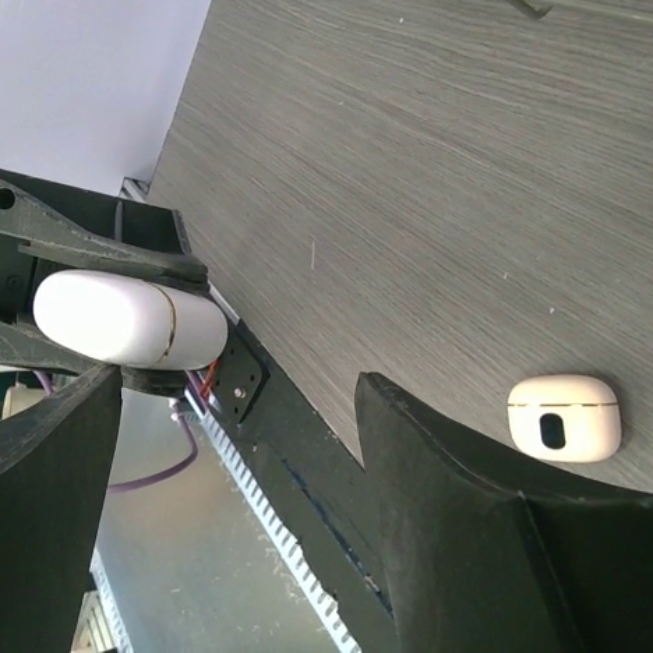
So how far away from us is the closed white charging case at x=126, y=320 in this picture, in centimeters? The estimated depth of the closed white charging case at x=126, y=320 from the camera is 14cm.
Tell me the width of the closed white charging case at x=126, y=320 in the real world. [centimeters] The physical width of the closed white charging case at x=126, y=320 comes out to 2cm.
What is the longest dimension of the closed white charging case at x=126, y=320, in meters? The true length of the closed white charging case at x=126, y=320, not its pixel size, is 0.05m.
